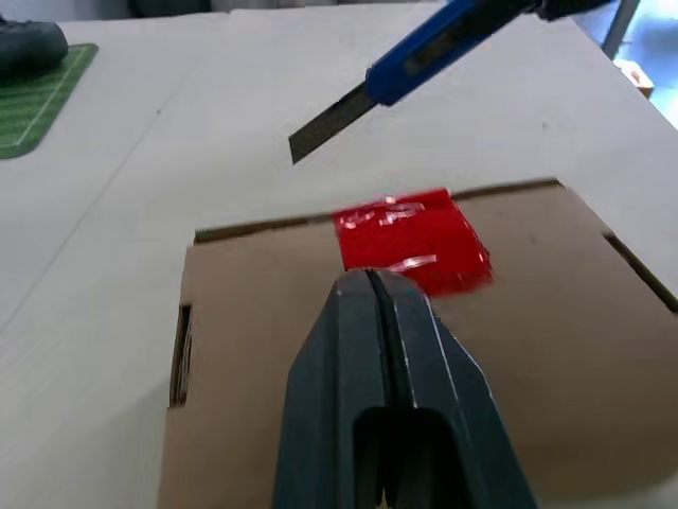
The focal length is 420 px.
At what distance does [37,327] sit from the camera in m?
0.229

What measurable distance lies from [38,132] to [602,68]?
0.544 m

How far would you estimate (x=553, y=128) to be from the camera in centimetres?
33.6

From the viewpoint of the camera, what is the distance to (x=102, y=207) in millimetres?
303

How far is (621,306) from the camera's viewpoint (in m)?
0.122

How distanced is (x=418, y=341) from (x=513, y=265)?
0.275 feet

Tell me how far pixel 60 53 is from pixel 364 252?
1.685 feet

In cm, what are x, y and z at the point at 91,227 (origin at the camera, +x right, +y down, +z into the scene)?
(-17.0, -2.0, 28.7)

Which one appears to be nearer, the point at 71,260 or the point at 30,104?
the point at 71,260

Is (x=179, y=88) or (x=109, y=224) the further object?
(x=179, y=88)

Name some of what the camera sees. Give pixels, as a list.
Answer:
- tape (413,234)

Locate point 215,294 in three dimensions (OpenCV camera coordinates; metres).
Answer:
(-0.038, 0.012, 0.131)

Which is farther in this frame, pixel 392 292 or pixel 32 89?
pixel 32 89

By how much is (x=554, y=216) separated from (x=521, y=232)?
1.5 centimetres

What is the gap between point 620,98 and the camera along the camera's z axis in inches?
14.42

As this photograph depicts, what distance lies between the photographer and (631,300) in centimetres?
12.3

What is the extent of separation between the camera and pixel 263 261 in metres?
0.138

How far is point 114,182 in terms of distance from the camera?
0.323 meters
